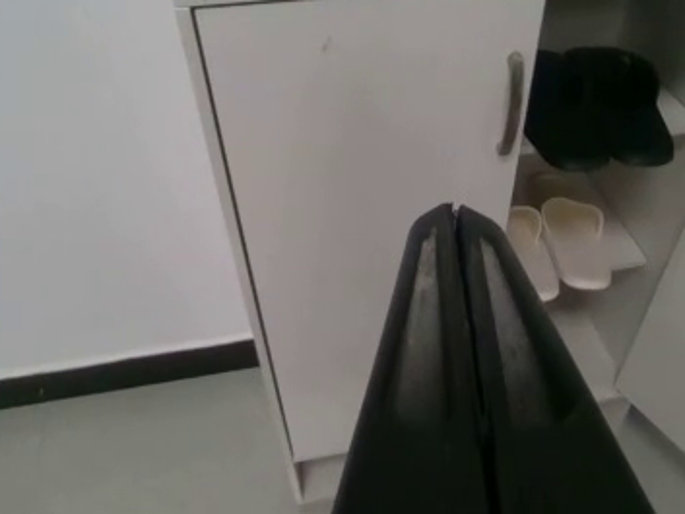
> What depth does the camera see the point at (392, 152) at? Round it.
56 cm
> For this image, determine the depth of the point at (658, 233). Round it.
82 cm
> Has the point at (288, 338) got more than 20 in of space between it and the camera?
yes
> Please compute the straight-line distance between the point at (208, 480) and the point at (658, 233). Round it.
80 cm
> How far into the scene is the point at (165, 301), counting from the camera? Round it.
108 cm
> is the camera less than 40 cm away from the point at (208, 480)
no
